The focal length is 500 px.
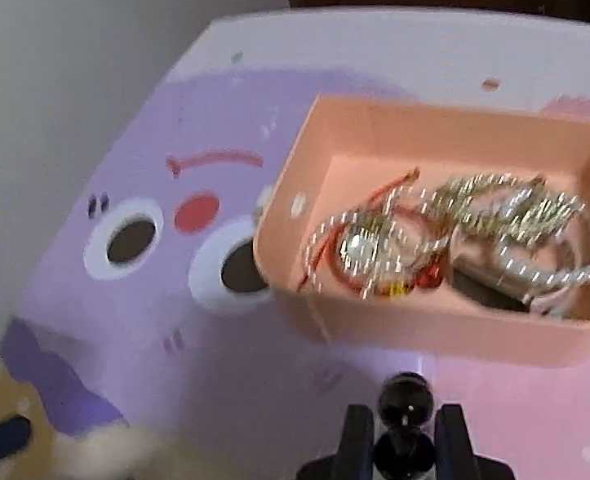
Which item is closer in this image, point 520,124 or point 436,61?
point 520,124

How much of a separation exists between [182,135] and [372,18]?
7.93 inches

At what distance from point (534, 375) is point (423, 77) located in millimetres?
240

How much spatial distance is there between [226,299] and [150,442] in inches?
3.54

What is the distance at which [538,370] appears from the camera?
8.10 inches

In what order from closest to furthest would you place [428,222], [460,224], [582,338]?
1. [582,338]
2. [460,224]
3. [428,222]

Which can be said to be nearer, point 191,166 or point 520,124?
point 520,124

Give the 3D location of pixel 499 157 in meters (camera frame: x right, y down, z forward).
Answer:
(0.118, -0.050, 0.274)

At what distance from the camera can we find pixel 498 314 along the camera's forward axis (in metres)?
0.180

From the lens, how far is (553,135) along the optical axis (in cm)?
24.6

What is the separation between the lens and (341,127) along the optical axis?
300mm

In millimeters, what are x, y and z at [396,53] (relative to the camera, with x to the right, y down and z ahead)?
(76, -153, 382)

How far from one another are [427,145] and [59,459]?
28.5cm

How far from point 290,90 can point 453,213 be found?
0.642 feet

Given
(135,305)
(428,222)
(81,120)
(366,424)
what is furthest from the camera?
(81,120)

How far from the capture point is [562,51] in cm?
34.1

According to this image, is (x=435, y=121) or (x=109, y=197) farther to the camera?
(x=109, y=197)

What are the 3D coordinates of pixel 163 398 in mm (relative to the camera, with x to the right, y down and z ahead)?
(-73, 82, 253)

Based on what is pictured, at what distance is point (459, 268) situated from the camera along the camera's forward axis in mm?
225

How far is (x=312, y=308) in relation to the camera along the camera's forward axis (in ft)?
0.718

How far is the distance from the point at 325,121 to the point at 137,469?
0.733ft

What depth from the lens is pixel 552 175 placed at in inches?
10.51

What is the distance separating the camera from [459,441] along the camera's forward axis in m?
0.094
